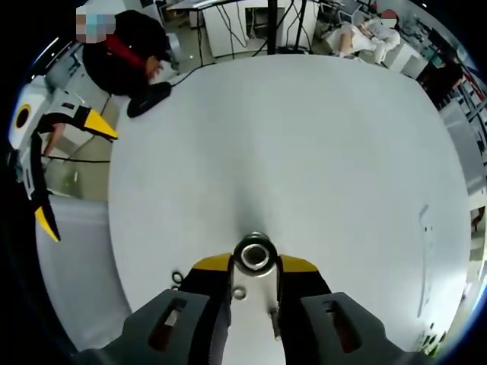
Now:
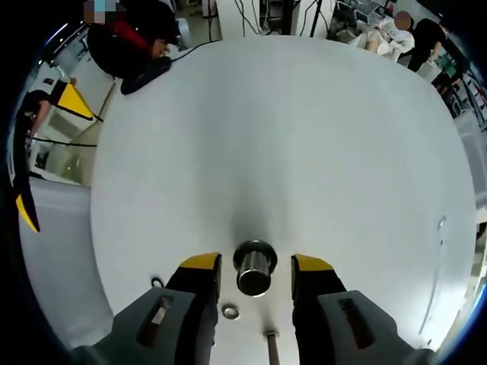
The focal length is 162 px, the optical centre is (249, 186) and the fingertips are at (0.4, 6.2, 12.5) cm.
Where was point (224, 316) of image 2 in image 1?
[234, 298]
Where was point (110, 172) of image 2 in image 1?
[125, 187]
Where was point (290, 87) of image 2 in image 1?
[276, 107]
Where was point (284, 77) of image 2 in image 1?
[272, 97]
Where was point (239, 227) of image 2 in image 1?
[239, 228]
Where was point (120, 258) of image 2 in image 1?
[140, 260]
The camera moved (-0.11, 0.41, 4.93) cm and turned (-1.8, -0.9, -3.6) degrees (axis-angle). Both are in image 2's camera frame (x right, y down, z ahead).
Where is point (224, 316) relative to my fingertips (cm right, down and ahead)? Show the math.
Match in image 1: (234, 298)
Lens distortion: too large to triangulate
Estimated depth ≈ 12.8 cm
Right of the camera ≈ -2.7 cm
Down from the camera ≈ 13.7 cm
From the fingertips = (right, down, depth) - fingertips = (-2.7, 13.7, 12.8) - (0.4, 6.2, 12.5) = (-3.1, 7.5, 0.3) cm
Between the fingers? no
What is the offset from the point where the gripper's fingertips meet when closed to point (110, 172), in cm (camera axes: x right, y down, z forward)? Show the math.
Match in image 1: (125, 187)
Lens distortion: too large to triangulate
Estimated depth ≈ 17.2 cm
Right of the camera ≈ -20.3 cm
Down from the camera ≈ -2.0 cm
From the fingertips = (right, down, depth) - fingertips = (-20.3, -2.0, 17.2) - (0.4, 6.2, 12.5) = (-20.7, -8.2, 4.7) cm
Between the fingers? no
